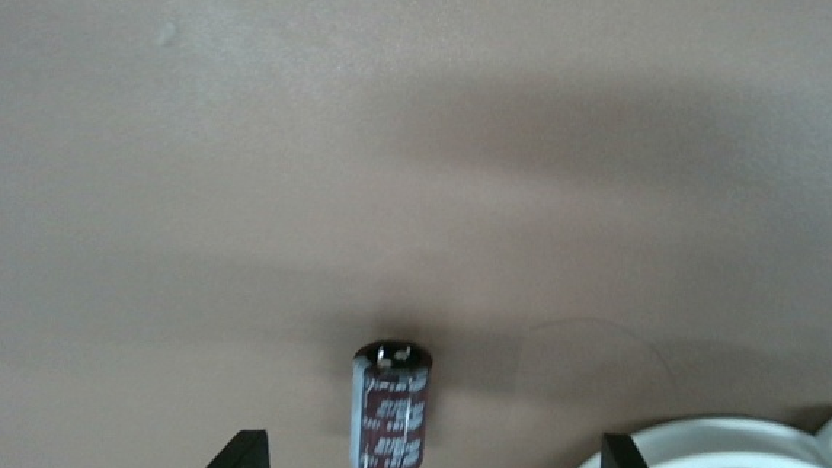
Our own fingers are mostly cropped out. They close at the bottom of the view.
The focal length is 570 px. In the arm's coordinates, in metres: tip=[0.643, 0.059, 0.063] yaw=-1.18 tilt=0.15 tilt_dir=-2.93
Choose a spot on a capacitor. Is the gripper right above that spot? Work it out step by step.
Capacitor: pixel (389, 368)
Spot straight below the gripper: (449, 362)
Offset right in the image ~ -0.021 m
Offset up in the image ~ 0.007 m
Image right, in the arm's axes = (cos(yaw), sin(yaw)) = (cos(-1.18), sin(-1.18)) = (0.381, -0.925)
Image up, in the arm's axes = (-sin(yaw), cos(yaw)) = (0.925, 0.381)
Move = offset right * image right + offset up * image up = -0.021 * (0.381, -0.925) + 0.007 * (0.925, 0.381) = (-0.002, 0.022) m
Target = tip + move = (0.643, 0.059) + (-0.002, 0.022) = (0.641, 0.081) m
Distance to move = sqrt((-0.002)**2 + 0.022**2) = 0.022 m
Lined up (within 0.02 m)? 0.022 >= 0.02, so no
